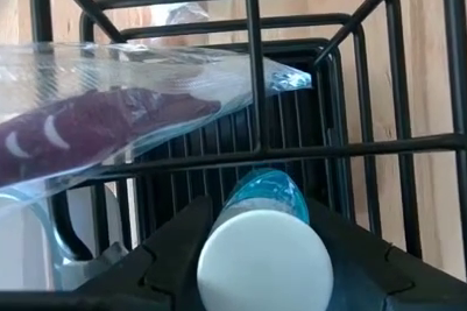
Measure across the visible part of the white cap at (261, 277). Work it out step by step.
Real size ~ 2.2 cm
Edges: (197, 277), (332, 277)
Size in pixels = 332 - 197 = 135 px
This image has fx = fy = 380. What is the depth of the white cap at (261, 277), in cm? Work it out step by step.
Distance = focal length * real size / size in pixels = 380 * 2.2 / 135 = 6.2 cm
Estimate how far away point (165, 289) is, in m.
0.059
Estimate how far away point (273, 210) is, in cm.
6.3
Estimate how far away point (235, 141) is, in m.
0.150
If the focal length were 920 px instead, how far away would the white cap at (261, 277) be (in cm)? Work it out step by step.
Distance = focal length * real size / size in pixels = 920 * 2.2 / 135 = 15.0 cm
